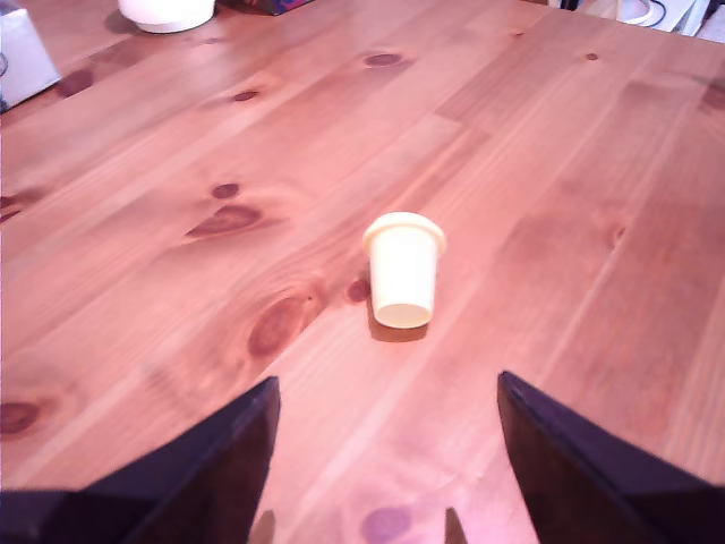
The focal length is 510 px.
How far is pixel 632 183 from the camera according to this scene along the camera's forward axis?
0.917ft

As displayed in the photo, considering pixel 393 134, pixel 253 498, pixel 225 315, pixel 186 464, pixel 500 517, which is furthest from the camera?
pixel 393 134

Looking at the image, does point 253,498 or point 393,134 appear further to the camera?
point 393,134

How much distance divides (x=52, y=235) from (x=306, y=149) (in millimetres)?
147

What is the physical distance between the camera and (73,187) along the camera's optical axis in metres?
0.300

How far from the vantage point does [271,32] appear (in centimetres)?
43.3

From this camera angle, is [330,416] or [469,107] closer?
[330,416]

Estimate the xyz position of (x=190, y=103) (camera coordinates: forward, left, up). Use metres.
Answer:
(0.360, 0.118, 0.117)

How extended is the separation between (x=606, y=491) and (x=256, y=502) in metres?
0.073

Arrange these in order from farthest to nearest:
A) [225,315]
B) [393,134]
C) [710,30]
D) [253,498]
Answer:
1. [710,30]
2. [393,134]
3. [225,315]
4. [253,498]

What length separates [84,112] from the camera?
0.356 m

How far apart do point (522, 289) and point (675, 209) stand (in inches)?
3.97

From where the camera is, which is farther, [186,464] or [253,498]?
[253,498]

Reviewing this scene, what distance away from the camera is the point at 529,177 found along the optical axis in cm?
28.8

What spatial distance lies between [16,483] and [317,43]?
0.357 metres

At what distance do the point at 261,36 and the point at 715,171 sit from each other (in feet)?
1.119

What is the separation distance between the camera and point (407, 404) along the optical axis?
0.198m

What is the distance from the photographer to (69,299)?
0.793ft

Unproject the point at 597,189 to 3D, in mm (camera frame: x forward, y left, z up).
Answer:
(277, -127, 44)

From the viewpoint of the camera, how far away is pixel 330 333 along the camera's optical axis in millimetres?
222

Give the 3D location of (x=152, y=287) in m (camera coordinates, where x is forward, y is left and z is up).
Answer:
(0.245, 0.099, -0.007)

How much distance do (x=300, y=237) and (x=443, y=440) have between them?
0.126m

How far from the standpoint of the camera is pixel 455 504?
173 millimetres
